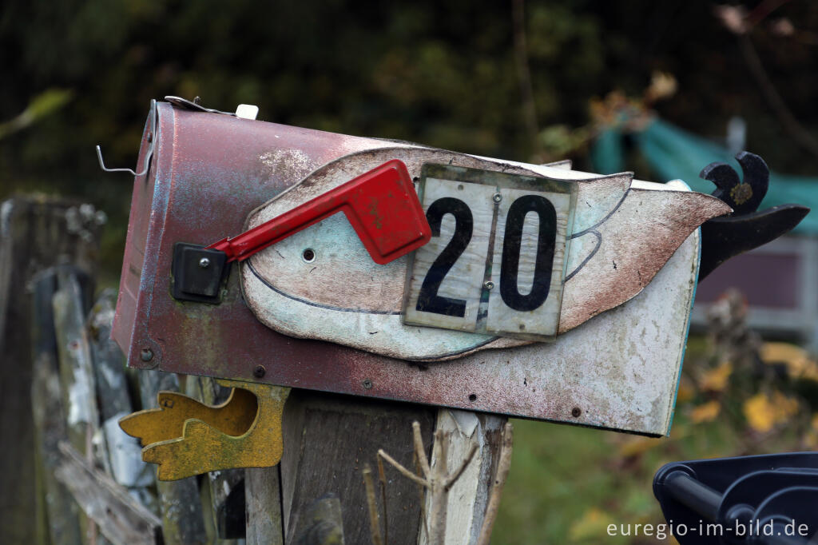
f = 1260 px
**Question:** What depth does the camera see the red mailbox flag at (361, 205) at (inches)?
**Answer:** 41.3 in

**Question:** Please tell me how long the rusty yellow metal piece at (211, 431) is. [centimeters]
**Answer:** 13.0 cm

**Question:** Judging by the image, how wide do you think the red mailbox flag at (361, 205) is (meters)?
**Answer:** 0.067 m

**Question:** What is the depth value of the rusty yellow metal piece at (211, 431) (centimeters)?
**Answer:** 106.3 cm

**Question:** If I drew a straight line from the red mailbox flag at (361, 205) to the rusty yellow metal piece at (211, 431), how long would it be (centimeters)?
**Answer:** 22.8 cm

